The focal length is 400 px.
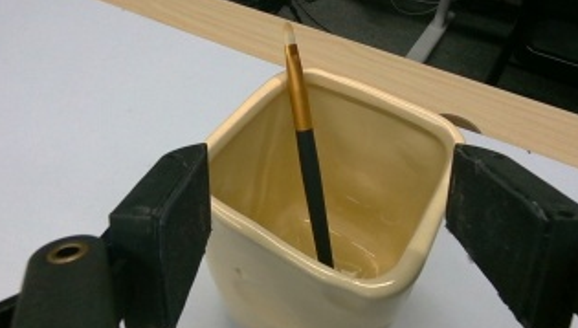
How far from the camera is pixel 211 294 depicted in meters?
0.222

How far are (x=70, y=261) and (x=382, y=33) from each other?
1667 mm

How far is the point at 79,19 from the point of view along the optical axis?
39.8 cm

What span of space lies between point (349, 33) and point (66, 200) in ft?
4.860

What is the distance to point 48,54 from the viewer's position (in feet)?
1.178

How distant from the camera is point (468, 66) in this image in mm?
1439

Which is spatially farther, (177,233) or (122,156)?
(122,156)

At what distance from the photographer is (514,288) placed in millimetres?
75

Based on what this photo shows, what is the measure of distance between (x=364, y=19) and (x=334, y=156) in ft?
5.300

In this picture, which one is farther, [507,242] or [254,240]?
[254,240]

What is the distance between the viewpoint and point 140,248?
68 mm

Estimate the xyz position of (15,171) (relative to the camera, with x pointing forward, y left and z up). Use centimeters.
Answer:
(27.3, 18.6, -0.5)

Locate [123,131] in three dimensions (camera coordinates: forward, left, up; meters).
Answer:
(0.300, 0.124, 0.025)

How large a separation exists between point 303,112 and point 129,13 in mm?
330

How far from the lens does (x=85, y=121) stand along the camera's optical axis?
12.01 inches

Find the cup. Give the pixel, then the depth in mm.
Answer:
(311, 292), 118 mm

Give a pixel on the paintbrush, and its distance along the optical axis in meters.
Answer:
[307, 165], 0.164 meters

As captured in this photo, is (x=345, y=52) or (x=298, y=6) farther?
(x=298, y=6)

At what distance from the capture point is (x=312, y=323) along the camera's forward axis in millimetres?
135
